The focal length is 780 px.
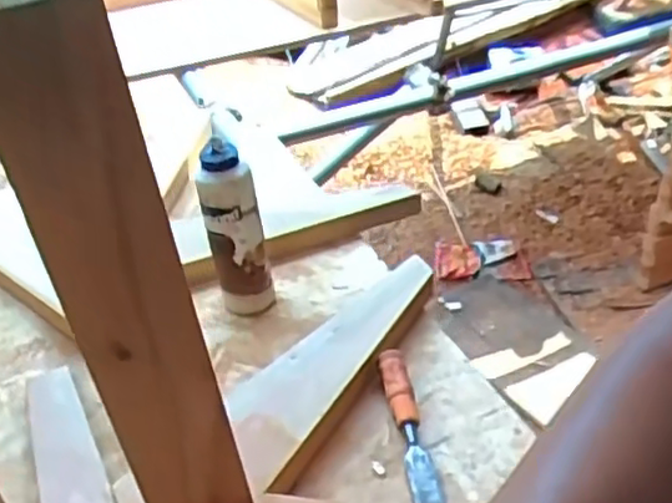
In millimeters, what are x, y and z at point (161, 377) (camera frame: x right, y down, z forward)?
(-117, 85, 521)

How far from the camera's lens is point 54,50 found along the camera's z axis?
1.280 ft

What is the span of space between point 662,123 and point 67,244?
2.586 metres

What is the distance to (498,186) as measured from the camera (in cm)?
250.7

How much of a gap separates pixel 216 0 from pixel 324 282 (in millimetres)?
1073

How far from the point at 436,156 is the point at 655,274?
2.674ft

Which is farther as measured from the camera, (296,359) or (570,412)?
(296,359)

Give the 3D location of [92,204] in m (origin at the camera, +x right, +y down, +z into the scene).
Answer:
(-0.136, -0.026, 0.434)

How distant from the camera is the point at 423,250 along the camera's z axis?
2.458 m

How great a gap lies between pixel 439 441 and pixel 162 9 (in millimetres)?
1423

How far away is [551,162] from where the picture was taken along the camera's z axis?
258.4 cm

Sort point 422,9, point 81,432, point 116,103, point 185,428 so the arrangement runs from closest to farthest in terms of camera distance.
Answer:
point 116,103 → point 185,428 → point 81,432 → point 422,9

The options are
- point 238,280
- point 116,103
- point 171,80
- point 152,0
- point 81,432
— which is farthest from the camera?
point 152,0

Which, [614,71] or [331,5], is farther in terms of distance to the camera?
[614,71]

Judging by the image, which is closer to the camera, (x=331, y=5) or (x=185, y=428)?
(x=185, y=428)

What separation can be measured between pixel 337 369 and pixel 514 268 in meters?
1.533

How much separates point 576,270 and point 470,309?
32.7 centimetres

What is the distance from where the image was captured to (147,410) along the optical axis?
52.4cm

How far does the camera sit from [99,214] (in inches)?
17.32

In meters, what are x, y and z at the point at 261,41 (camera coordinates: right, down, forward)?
(-0.165, -0.463, 1.718)

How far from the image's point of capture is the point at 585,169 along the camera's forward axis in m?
2.535

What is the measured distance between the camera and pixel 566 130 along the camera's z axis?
256.2cm

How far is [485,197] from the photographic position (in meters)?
2.465
